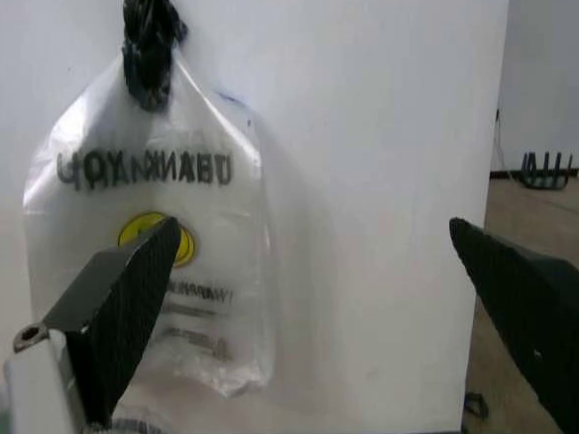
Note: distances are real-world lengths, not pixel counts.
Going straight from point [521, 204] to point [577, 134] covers 80cm.
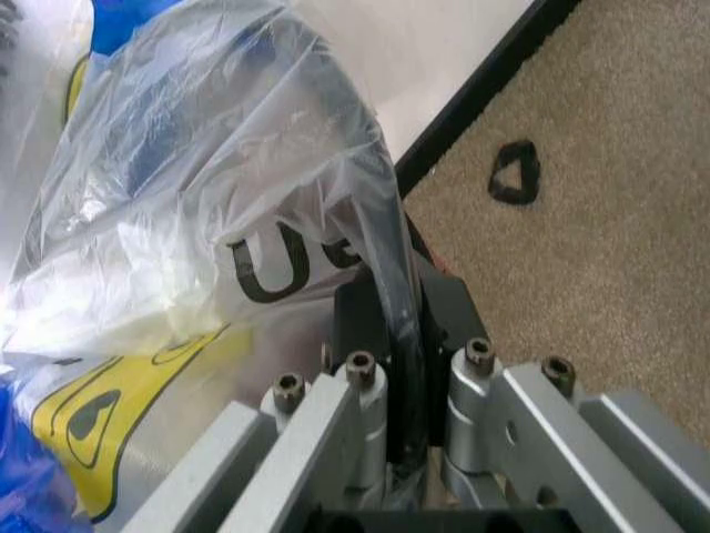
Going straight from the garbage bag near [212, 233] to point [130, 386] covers 5cm.
